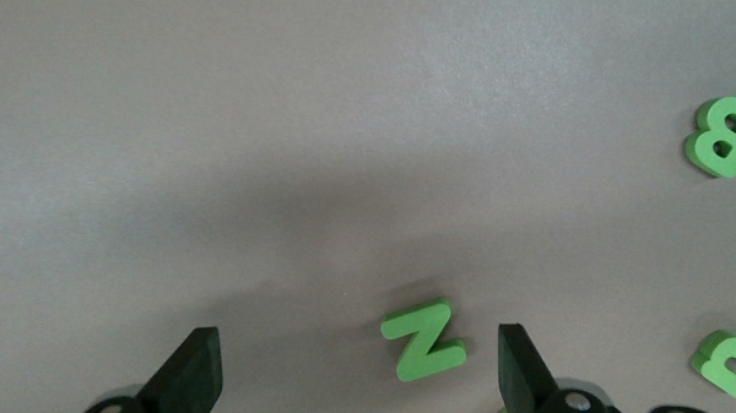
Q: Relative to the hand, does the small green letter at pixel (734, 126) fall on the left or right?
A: right
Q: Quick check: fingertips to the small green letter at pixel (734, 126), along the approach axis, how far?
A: 4cm
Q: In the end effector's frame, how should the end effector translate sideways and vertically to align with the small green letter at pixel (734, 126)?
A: right 16cm, then up 7cm
